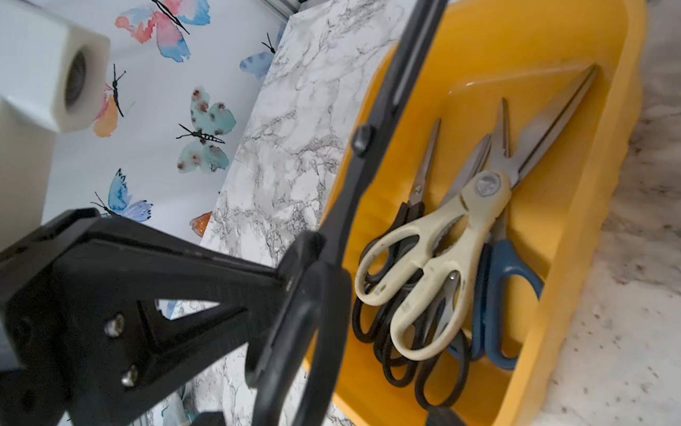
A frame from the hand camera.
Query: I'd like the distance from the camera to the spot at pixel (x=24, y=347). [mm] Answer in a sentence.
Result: In camera coordinates, the spot at pixel (x=24, y=347) has a depth of 89 mm.
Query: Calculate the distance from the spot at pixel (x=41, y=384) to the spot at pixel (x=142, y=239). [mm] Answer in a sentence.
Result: distance from the spot at pixel (x=41, y=384) to the spot at pixel (x=142, y=239) is roughly 54 mm
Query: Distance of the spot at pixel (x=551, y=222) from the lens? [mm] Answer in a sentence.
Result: The image puts the spot at pixel (x=551, y=222) at a depth of 218 mm.
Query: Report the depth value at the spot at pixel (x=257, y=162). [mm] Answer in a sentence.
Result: The spot at pixel (x=257, y=162) lies at roughly 550 mm from the camera.
